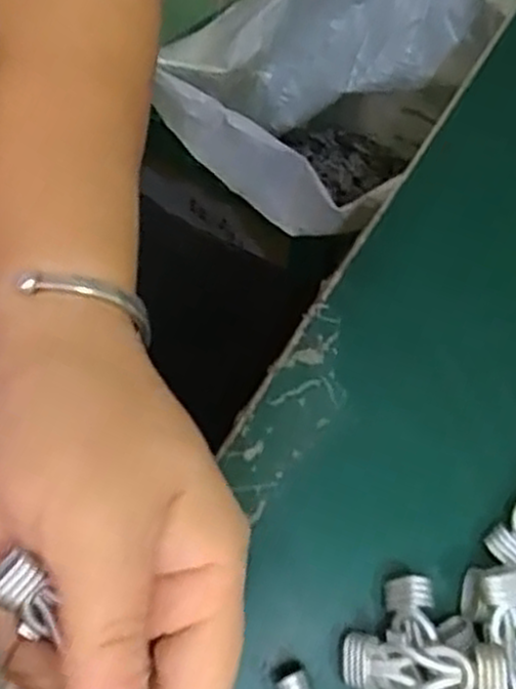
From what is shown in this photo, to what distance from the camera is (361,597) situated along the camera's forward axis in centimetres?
23.7

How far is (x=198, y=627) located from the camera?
19.1cm

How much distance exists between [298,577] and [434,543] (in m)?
0.04

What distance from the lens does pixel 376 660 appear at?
0.735 ft

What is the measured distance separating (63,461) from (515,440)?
148 mm

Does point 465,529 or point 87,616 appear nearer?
point 87,616

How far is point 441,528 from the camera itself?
24.5cm

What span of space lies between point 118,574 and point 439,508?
4.35 inches

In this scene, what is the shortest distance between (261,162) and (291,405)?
23.4 cm

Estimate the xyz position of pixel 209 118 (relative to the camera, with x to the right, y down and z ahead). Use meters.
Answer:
(-0.028, -0.135, 0.464)

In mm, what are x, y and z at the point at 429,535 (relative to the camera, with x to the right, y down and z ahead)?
(54, 59, 243)

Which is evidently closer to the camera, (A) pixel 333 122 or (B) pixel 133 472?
(B) pixel 133 472

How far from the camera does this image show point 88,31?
0.829 feet

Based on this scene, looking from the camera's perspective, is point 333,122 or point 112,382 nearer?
point 112,382

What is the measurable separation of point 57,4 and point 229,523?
171 mm

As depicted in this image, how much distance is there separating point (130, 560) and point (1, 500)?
0.03m

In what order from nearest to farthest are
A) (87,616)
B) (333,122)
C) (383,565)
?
1. (87,616)
2. (383,565)
3. (333,122)

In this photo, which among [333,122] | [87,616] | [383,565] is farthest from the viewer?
[333,122]

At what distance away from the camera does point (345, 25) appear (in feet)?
1.90

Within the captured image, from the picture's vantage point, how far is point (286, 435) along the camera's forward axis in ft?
0.83

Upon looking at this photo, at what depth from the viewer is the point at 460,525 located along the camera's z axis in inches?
9.63

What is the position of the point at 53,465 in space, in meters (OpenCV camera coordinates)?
(-0.045, 0.027, 0.182)

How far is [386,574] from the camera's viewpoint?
239 mm
